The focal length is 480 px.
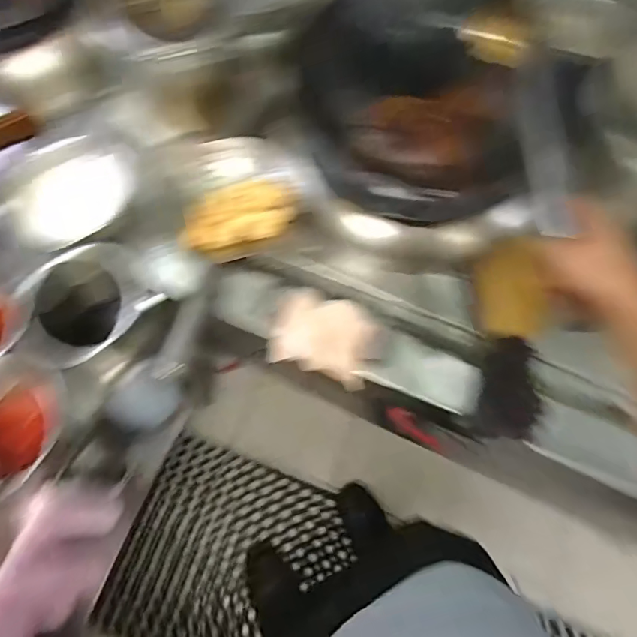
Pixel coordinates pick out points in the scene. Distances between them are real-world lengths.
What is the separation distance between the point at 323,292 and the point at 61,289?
387 mm

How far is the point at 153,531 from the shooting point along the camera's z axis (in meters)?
1.283

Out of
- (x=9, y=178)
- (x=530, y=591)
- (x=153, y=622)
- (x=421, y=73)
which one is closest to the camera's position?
(x=9, y=178)

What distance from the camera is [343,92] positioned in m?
0.826

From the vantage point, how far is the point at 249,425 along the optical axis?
153.3 centimetres

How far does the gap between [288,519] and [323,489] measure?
11.6 centimetres

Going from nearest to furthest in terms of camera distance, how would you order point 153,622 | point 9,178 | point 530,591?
point 9,178 < point 153,622 < point 530,591

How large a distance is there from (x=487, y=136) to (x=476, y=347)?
30.2 cm

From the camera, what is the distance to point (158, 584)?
1251 mm

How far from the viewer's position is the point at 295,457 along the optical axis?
5.040 ft

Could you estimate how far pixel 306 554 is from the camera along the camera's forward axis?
1.300 m

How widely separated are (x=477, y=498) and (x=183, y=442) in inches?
32.30

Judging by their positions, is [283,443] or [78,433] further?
[283,443]

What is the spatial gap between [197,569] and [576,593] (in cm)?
93.5

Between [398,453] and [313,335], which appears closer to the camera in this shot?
[313,335]

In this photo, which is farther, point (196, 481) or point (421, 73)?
point (196, 481)

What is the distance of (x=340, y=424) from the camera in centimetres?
150.6

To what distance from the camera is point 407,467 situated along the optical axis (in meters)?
1.478

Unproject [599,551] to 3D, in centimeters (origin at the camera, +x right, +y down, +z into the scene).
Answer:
(65.7, 54.1, 129.4)

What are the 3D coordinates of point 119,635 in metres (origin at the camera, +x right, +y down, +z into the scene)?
(-0.480, 0.737, 1.189)

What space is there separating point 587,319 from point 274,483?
1015 millimetres

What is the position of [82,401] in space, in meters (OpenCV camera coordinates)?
(-0.331, 0.111, 0.654)

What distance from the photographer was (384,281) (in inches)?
33.46
